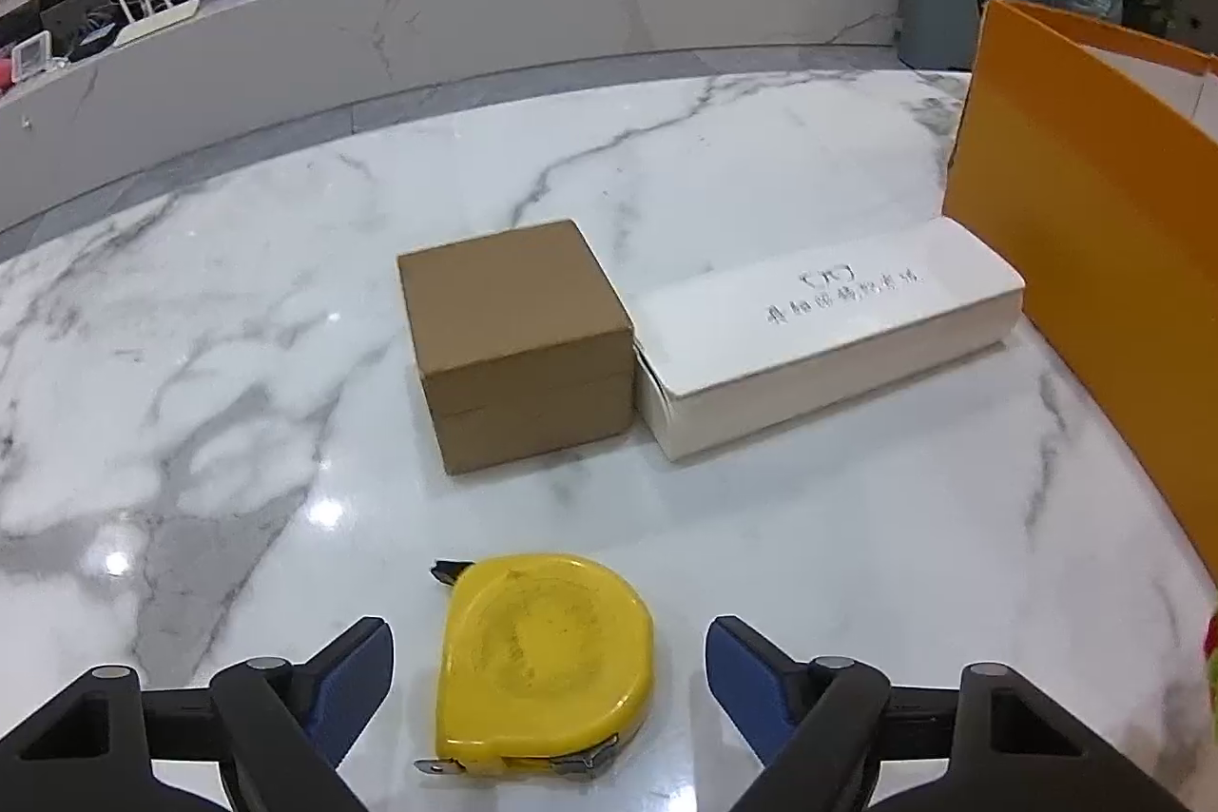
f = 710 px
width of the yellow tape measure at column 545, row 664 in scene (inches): 1.8
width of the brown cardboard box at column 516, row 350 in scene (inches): 2.2
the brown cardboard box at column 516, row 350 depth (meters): 0.173
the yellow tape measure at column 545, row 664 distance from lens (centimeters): 14.7
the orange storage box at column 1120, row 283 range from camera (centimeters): 17.9
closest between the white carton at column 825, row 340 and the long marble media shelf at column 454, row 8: white carton
